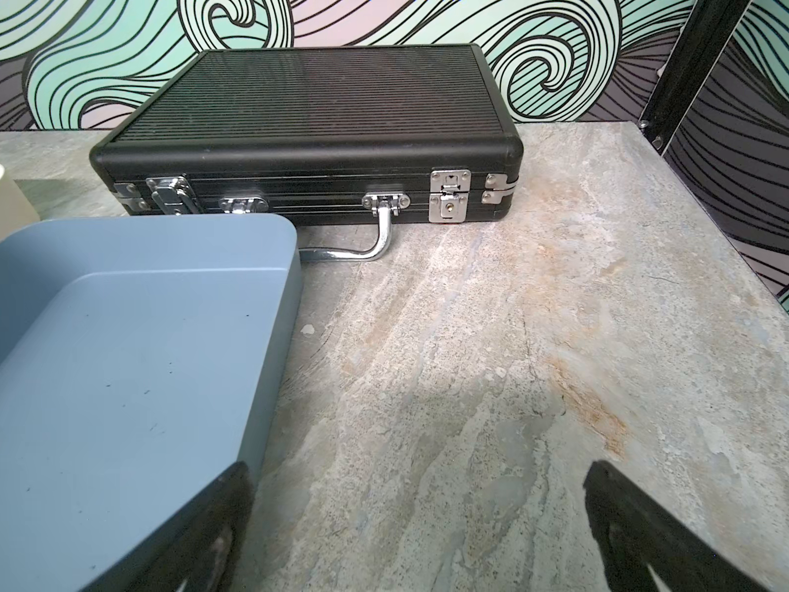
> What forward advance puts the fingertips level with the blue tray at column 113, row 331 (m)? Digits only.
0.113
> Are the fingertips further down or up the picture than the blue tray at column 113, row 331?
down
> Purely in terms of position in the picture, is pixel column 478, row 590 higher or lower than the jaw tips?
lower
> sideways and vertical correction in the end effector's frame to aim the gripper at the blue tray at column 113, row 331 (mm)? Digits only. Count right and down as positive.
[-189, 26]
